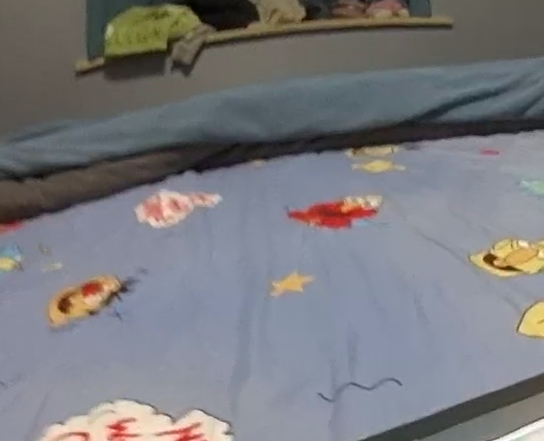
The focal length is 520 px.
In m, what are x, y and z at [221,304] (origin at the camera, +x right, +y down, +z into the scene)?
(-0.050, 0.080, 0.501)

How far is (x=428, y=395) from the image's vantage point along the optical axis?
1.021ft

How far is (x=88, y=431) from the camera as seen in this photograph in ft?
1.123

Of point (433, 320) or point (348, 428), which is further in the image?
point (433, 320)

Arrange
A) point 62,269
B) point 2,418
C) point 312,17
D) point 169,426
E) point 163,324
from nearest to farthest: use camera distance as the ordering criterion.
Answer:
point 169,426
point 2,418
point 163,324
point 62,269
point 312,17

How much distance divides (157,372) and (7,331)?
0.829 feet

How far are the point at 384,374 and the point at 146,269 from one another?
1.206 ft

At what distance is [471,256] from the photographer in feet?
1.653

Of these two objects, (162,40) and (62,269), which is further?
(162,40)

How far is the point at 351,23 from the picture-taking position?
214.1 centimetres

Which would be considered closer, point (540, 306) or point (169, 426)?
point (169, 426)

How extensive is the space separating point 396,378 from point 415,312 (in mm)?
94

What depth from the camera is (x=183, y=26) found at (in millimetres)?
2023

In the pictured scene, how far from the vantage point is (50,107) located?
208.0cm

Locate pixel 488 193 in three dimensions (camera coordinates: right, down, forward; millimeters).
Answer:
(299, -46, 683)

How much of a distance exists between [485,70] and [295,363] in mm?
1002

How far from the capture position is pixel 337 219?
673 mm

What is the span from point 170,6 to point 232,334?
1.998 m

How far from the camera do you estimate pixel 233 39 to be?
2.117m

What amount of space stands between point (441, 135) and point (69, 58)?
65.37 inches

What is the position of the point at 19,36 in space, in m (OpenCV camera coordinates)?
(-1.125, -0.841, 1.971)

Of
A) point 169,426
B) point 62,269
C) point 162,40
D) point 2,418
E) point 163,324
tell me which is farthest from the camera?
point 162,40

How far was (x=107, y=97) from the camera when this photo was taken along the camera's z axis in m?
2.109
